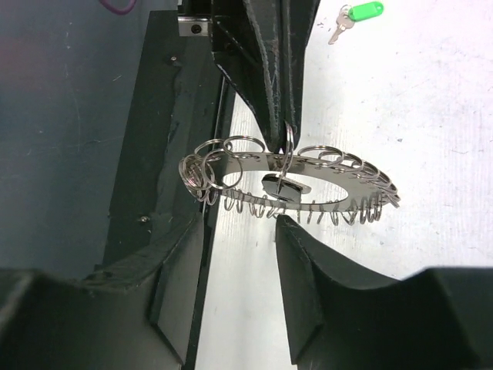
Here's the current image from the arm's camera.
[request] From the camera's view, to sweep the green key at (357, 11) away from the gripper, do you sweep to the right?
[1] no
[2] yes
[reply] 2
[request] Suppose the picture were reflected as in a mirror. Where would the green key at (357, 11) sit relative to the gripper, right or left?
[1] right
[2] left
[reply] 2
